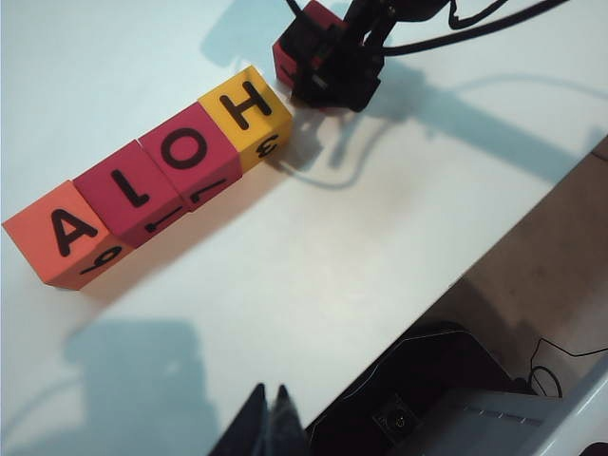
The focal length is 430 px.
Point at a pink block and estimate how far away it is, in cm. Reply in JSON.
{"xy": [125, 187], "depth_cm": 28.1}
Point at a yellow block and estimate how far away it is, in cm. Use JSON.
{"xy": [243, 106], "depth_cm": 29.7}
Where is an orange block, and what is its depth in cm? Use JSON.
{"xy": [58, 232], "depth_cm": 27.8}
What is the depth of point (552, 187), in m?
0.383
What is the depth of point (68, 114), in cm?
35.1
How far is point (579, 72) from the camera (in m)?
0.409
